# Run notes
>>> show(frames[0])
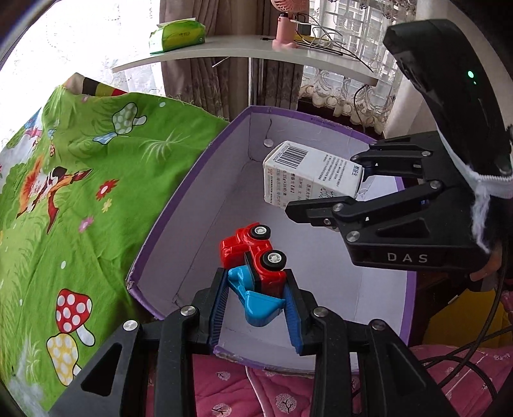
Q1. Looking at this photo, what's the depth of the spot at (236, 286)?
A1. 10.7 cm.

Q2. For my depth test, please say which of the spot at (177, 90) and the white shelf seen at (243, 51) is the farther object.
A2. The spot at (177, 90).

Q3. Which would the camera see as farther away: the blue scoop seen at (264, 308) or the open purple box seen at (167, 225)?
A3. The open purple box.

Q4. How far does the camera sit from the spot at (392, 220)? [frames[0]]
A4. 7.5 cm.

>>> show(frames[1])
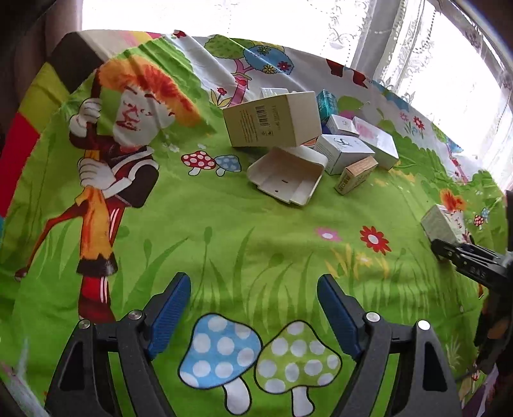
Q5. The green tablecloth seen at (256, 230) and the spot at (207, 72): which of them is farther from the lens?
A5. The spot at (207, 72).

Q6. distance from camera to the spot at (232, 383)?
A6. 8.4 cm.

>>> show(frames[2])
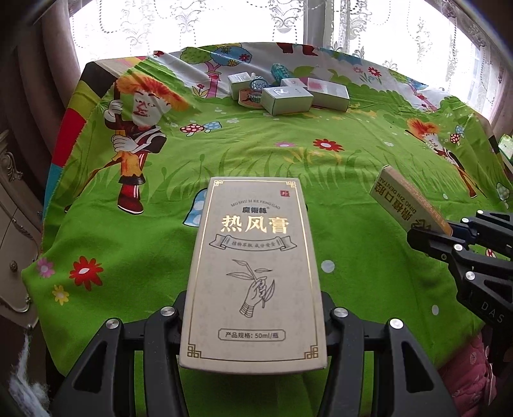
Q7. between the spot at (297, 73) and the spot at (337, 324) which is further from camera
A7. The spot at (297, 73).

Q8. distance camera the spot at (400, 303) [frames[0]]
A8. 14.1 cm.

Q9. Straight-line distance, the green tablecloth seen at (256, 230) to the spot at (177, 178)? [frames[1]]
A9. 9.1 cm.

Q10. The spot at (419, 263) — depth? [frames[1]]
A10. 16.4 cm.

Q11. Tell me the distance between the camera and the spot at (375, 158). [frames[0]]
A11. 12.5 cm.

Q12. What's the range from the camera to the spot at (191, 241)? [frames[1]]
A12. 14.0 cm.

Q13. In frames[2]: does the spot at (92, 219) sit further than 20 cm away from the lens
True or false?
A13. False.

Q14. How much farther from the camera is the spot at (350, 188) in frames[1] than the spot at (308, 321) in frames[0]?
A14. 13.3 cm.

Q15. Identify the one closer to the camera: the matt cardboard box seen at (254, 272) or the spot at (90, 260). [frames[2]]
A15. The matt cardboard box seen at (254, 272).

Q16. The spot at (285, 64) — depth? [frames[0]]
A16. 97.2 cm.

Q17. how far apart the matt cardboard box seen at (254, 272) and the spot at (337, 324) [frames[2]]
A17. 4.2 cm.

